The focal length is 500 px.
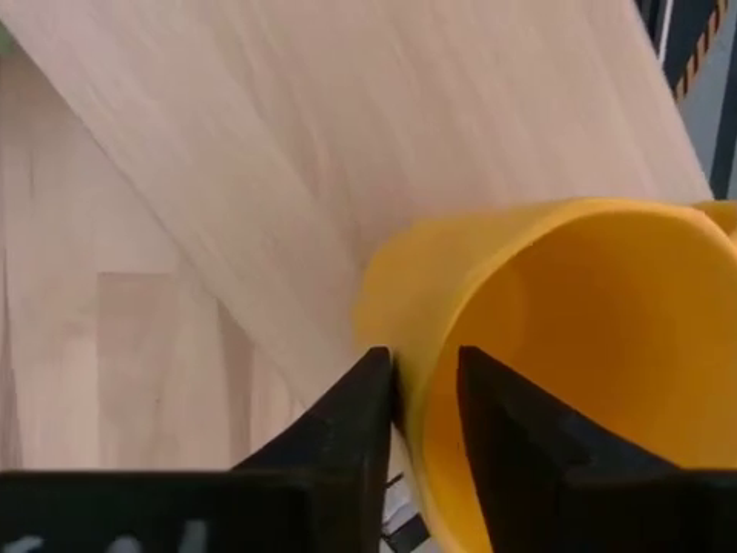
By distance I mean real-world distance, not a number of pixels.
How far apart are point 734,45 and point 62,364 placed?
1.739 meters

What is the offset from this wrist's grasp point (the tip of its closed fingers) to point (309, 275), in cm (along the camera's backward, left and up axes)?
(-7.9, 3.6, 2.0)

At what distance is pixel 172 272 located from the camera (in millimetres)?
311

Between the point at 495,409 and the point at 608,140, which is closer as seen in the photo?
the point at 495,409

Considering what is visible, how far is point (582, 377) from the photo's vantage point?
0.524 feet

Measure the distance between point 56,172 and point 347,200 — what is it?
0.201 meters

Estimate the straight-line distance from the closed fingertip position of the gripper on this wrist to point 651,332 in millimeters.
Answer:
76

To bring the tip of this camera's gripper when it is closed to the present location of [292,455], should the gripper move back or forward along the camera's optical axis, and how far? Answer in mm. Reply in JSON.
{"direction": "back", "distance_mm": 47}

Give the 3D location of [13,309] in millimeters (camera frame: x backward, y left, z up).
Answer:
(-293, 207, -19)

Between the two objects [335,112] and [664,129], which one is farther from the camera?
[664,129]

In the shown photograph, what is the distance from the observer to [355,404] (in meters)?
0.076

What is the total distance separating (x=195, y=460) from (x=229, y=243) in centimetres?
21.4

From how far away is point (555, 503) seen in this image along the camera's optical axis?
0.201 feet

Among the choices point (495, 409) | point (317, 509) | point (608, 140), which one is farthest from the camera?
point (608, 140)

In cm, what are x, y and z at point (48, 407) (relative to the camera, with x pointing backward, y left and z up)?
(-30.6, 19.5, -8.0)

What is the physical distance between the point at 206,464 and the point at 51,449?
0.093m

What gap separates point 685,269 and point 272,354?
0.137m

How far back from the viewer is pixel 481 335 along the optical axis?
0.577ft

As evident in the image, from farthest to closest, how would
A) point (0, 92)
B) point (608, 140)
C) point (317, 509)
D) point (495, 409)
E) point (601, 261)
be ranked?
point (0, 92) > point (608, 140) > point (601, 261) > point (495, 409) > point (317, 509)

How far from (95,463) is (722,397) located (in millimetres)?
338

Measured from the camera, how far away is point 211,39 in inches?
6.56

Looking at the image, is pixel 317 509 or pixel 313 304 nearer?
pixel 317 509

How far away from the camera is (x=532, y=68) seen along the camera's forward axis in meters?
0.193

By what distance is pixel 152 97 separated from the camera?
16.6 cm

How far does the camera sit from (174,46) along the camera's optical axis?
0.540 ft

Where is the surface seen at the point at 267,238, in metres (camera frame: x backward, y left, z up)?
(-0.182, 0.036, 0.014)

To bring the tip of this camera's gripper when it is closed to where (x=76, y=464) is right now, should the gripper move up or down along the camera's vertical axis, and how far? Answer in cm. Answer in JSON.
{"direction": "down", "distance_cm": 9.9}
